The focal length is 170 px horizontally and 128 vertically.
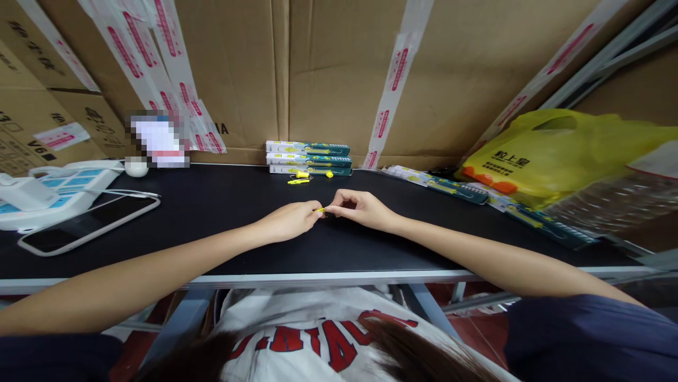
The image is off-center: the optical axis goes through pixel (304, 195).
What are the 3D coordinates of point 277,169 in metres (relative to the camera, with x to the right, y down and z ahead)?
(-0.070, -0.090, 0.455)

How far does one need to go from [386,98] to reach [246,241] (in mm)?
482

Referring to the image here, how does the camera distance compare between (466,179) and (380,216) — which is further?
(466,179)

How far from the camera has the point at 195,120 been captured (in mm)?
409

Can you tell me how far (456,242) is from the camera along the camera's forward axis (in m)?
0.237

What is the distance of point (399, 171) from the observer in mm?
494

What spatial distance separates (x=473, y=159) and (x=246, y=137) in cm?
60.6

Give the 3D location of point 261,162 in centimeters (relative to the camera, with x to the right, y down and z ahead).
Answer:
(-12.4, -12.5, 50.1)

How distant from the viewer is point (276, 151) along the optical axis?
444mm

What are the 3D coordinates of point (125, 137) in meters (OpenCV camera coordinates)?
(-0.433, -0.183, 0.420)

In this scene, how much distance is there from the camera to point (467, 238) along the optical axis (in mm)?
237

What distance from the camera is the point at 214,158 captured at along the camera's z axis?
483 mm

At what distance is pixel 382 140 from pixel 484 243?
373mm

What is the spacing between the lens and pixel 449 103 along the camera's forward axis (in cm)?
40.6

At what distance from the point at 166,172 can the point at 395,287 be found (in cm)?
71.5

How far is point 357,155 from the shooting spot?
504mm

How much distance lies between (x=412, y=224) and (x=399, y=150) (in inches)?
14.13

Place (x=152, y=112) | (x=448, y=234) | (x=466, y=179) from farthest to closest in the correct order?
(x=466, y=179), (x=152, y=112), (x=448, y=234)

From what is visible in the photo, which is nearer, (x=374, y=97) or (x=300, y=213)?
(x=300, y=213)

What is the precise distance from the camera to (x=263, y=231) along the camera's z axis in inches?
8.29

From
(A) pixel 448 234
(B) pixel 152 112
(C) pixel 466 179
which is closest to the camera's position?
(A) pixel 448 234

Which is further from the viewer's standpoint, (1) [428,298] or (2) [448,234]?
(1) [428,298]

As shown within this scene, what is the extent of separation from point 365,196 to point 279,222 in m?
0.140
